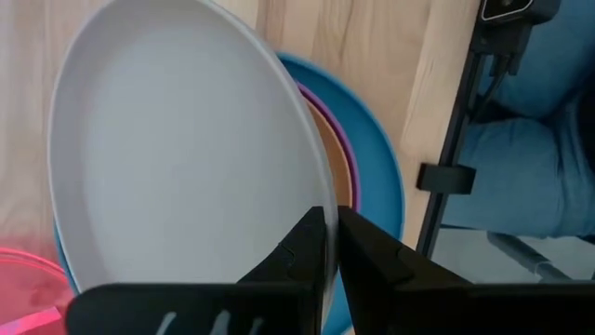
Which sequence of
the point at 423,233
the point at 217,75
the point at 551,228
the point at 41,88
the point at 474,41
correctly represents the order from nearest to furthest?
the point at 217,75
the point at 41,88
the point at 474,41
the point at 423,233
the point at 551,228

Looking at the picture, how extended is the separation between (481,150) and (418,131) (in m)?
0.357

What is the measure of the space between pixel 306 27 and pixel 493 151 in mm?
470

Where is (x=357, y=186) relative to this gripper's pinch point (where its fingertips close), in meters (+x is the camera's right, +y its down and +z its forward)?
(0.033, -0.007, 0.117)

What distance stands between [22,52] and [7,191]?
0.099m

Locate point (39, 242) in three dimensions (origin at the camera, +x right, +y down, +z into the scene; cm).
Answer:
(-20.0, 5.5, 22.9)

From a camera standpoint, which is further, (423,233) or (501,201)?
(501,201)

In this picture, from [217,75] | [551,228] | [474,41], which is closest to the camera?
[217,75]

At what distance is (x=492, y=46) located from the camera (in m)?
0.249

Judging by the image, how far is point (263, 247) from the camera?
0.118m

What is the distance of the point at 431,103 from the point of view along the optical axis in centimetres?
26.3

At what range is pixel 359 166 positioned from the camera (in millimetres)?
246

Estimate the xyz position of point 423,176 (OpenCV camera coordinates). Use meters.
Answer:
(0.111, 0.005, 0.270)

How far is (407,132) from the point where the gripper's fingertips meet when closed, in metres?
0.184

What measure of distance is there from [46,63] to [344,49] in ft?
0.703

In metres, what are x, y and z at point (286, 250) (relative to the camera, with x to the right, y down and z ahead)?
(-0.003, 0.019, 0.070)

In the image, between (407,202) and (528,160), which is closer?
(407,202)

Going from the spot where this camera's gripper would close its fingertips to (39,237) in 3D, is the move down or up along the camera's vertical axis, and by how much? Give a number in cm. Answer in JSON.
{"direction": "down", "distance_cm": 3.2}

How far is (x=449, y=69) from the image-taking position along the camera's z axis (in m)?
0.259

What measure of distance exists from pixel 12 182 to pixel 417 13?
13.21 inches

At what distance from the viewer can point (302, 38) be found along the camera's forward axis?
23.2 centimetres

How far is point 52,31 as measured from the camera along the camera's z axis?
7.93 inches

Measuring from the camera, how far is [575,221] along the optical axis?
53.5 cm

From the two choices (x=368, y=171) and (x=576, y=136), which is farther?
(x=576, y=136)

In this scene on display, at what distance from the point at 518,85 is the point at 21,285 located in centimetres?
74.2

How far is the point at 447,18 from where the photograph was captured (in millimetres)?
249

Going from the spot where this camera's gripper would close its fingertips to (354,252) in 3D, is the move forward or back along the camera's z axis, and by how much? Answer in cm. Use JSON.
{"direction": "back", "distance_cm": 3.1}
